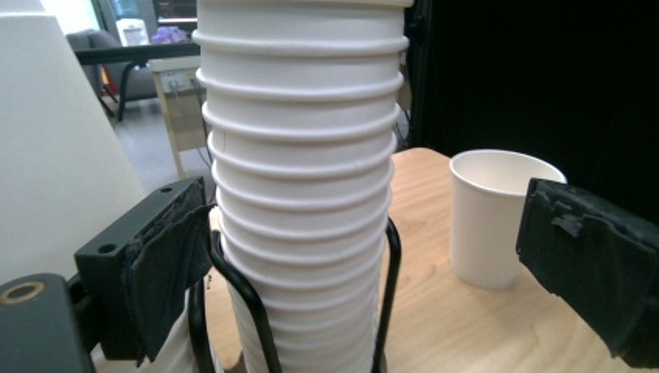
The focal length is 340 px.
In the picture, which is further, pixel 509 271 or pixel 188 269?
pixel 509 271

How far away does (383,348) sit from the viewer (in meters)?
0.22

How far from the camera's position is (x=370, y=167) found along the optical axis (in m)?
0.14

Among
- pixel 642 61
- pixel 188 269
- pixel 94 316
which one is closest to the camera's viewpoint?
pixel 94 316

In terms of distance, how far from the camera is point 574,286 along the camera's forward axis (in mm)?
77

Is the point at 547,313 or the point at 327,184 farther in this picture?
the point at 547,313

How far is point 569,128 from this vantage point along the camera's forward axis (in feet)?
3.44

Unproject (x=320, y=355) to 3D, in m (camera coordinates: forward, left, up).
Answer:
(0.176, 0.004, -0.088)

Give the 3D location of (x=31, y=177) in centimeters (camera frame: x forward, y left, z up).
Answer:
(9.1, 8.1, 0.2)

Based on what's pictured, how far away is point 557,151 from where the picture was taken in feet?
3.62

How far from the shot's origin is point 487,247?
11.43 inches

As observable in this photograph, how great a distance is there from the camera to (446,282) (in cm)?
32.4

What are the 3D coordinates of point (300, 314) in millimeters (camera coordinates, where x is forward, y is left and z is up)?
(160, 13, -61)

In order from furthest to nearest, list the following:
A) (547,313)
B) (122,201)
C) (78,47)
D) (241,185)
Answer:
(78,47)
(547,313)
(241,185)
(122,201)

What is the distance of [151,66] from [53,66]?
1432mm

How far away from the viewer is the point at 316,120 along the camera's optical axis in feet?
0.39

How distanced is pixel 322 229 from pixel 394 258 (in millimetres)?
66

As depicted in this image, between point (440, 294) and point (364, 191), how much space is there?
0.704 ft

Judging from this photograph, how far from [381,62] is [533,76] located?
4.010 feet

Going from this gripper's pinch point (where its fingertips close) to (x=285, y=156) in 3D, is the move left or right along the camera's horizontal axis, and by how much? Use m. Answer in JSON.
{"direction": "left", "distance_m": 0.026}

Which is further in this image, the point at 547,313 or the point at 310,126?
the point at 547,313

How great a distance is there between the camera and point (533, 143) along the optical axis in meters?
1.17

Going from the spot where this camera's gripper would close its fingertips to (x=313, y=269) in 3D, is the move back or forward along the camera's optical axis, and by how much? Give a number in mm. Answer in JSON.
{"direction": "forward", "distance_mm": 34}

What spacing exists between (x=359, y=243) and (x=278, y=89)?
7.6 cm

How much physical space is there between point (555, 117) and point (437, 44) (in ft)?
1.96

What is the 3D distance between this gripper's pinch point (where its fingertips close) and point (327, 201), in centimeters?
2.2

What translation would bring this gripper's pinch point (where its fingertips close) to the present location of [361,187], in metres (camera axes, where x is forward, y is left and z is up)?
(0.024, -0.004, 0.007)
